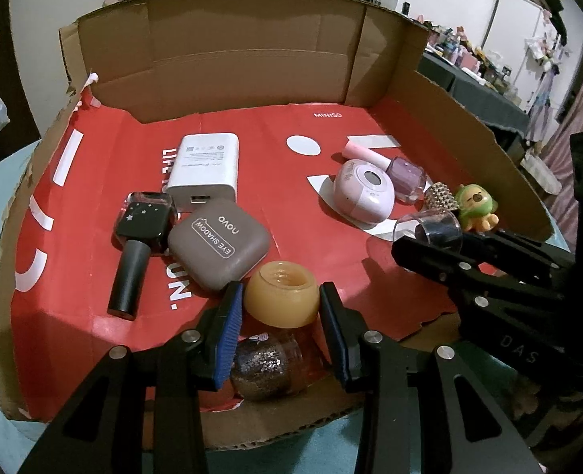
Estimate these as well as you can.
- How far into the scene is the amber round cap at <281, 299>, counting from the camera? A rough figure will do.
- 10 centimetres.
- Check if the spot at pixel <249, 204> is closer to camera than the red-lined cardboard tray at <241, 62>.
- Yes.
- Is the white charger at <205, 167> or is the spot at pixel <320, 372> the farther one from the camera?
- The white charger at <205, 167>.
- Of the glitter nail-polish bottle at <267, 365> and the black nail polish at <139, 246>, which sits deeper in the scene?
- The black nail polish.
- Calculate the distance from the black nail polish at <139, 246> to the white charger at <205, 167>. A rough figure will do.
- 6 centimetres.
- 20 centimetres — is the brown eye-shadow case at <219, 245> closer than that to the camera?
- Yes.
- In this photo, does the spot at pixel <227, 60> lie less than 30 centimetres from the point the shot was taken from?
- Yes.
